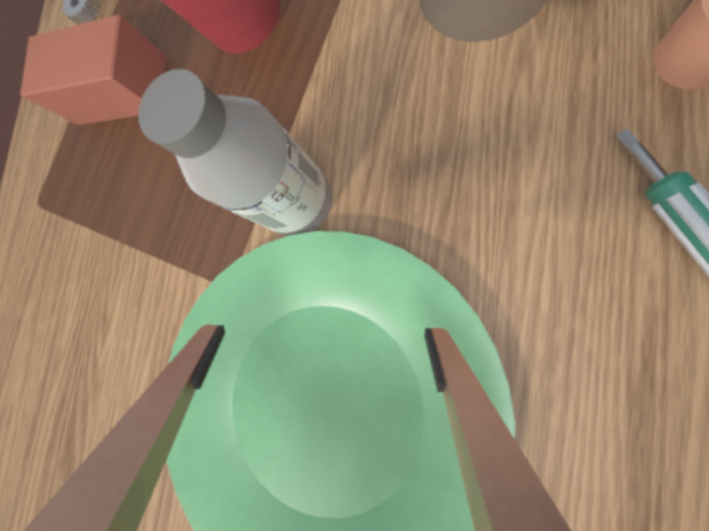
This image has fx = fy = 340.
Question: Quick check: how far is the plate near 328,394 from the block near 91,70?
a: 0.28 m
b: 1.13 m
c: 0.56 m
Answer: a

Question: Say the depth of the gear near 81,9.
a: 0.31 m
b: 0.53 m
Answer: a

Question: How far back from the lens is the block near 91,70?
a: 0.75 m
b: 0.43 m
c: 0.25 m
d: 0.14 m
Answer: c

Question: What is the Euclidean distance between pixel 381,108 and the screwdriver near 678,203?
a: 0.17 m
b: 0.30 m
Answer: a

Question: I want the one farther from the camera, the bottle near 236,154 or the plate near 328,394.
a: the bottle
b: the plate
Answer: b

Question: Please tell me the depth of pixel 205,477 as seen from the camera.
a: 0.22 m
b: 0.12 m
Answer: a

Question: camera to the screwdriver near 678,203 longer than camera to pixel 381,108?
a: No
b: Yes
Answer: a

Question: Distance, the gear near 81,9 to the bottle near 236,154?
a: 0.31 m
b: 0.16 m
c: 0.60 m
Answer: a

